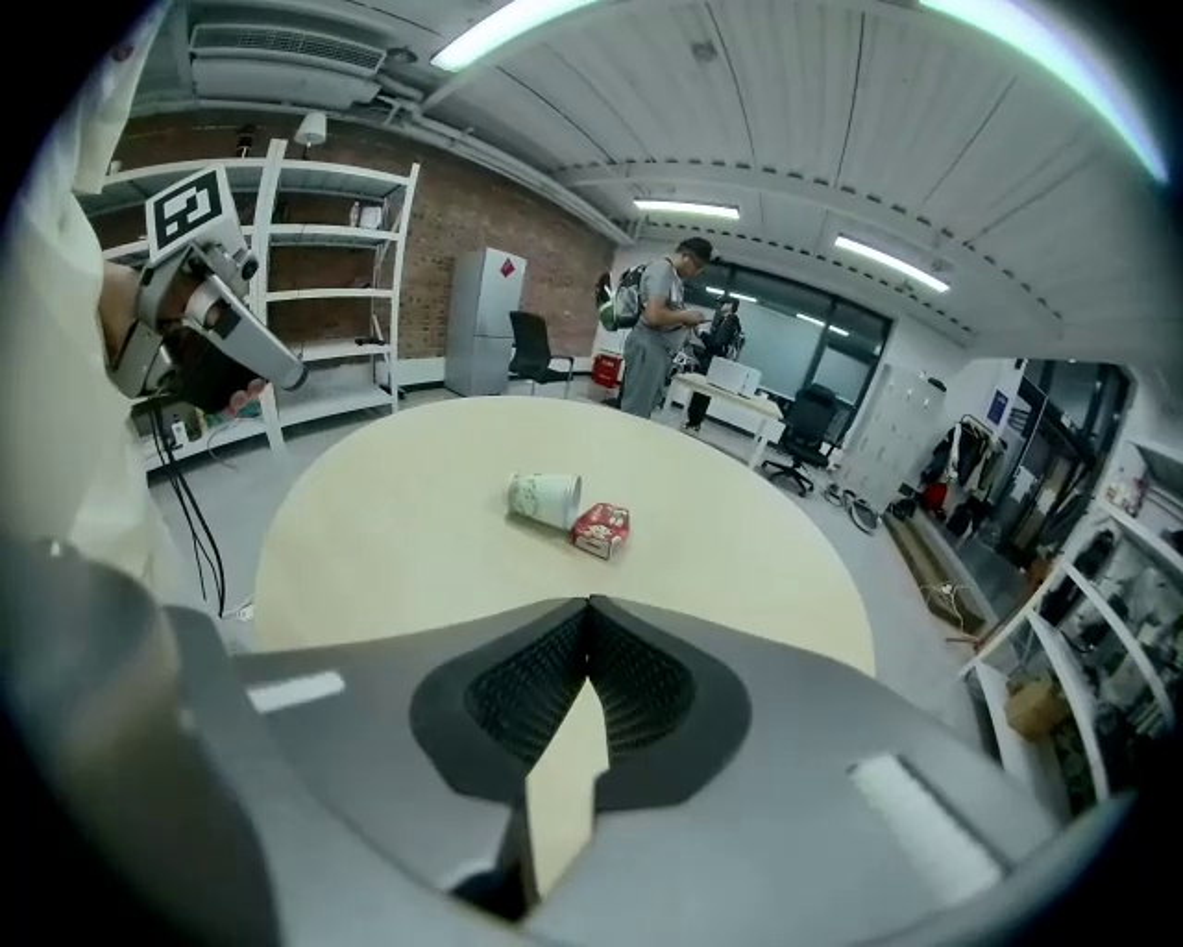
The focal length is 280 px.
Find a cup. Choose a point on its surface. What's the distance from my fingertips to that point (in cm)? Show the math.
Where the fingertips would meet: pixel (577, 596), depth ~ 10.7 cm
Cup: pixel (546, 494), depth ~ 34.6 cm
Forward = object depth - fingertip depth = 34.6 - 10.7 = 23.9 cm
Right of the fingertips ~ -5.4 cm
Down from the fingertips ~ -1.5 cm
Straight-line distance = sqrt(forward**2 + right**2 + down**2) = sqrt(23.9**2 + (-5.4)**2 + (-1.5)**2) = 24.5 cm
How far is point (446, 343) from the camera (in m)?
2.724
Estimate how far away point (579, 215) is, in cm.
312.6
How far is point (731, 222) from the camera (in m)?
2.888
